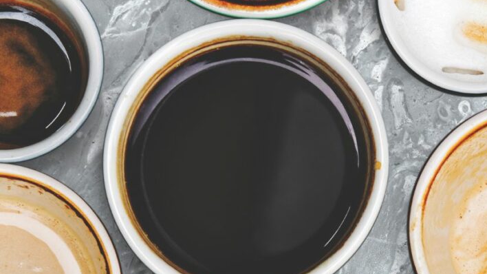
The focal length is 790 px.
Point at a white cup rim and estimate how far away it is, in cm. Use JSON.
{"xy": [190, 45], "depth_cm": 26.0}
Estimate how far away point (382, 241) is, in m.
0.29
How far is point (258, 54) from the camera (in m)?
0.28
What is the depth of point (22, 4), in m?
0.28
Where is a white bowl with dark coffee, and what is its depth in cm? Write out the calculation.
Position in the image: (245, 162)
Opposite edges: (142, 259), (349, 65)
Size in pixels = √((349 - 142)² + (259 - 65)²) = 284 px
True size ≈ 10.1 cm
Distance from the camera = focal length × true size / size in pixels = 790 × 10.1 / 284 = 28.1 cm
